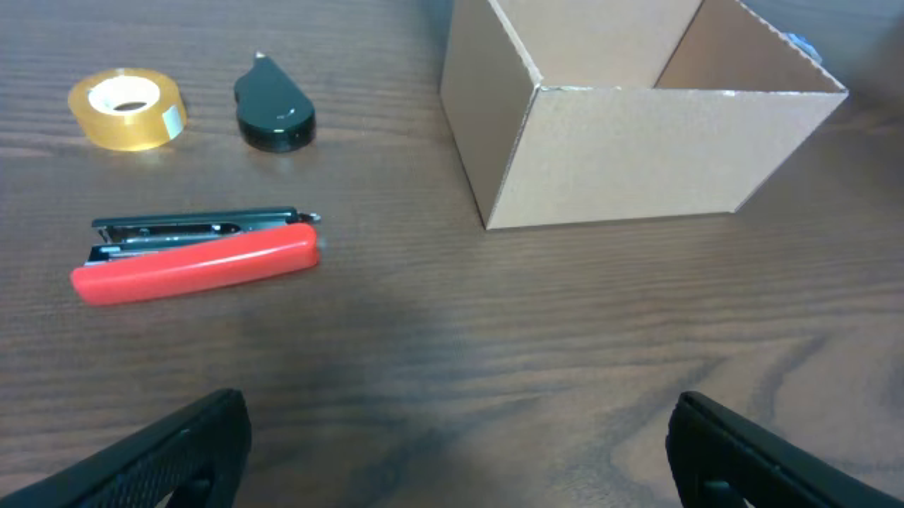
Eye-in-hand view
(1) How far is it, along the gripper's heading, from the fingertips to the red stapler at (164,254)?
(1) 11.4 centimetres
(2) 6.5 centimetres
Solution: 1
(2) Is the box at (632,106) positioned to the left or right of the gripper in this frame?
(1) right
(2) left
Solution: 1
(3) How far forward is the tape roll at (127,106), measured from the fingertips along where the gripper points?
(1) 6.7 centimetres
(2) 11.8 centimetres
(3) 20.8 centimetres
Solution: 3
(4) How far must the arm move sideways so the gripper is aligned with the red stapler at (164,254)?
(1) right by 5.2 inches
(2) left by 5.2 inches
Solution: 2
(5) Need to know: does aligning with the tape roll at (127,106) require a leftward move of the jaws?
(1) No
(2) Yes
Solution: 2
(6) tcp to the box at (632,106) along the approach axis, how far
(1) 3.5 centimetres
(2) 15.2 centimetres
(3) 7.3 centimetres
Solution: 2
